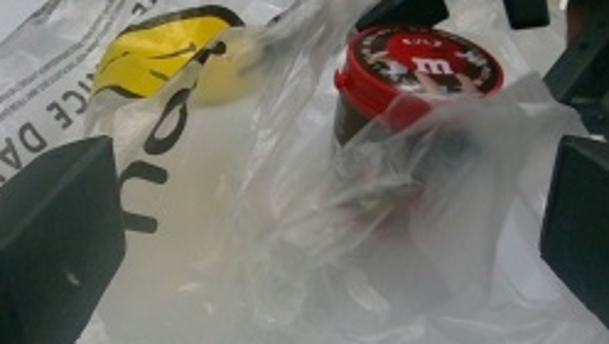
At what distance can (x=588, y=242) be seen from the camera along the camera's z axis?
0.09 m

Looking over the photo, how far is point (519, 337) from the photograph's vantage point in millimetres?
274

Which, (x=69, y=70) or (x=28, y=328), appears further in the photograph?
(x=69, y=70)

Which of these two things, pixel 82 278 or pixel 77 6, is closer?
pixel 82 278

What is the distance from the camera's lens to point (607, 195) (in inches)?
3.30

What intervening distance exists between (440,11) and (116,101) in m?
0.15

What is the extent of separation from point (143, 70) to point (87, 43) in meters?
0.06

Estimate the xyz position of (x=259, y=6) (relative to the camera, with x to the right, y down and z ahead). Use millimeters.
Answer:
(-25, -91, 294)

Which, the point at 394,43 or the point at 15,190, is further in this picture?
the point at 394,43

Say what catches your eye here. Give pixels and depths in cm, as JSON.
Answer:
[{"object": "red-lidded tub", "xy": [418, 72], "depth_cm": 20.9}]

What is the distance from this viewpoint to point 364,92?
207mm

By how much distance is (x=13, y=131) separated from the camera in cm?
24.5

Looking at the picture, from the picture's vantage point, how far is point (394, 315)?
0.829 feet

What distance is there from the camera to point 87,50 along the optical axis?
0.29 metres

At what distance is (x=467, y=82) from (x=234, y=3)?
0.472 ft

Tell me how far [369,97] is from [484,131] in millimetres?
44

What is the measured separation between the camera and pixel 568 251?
0.306ft

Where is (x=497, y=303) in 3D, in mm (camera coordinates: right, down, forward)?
(102, 70, 283)
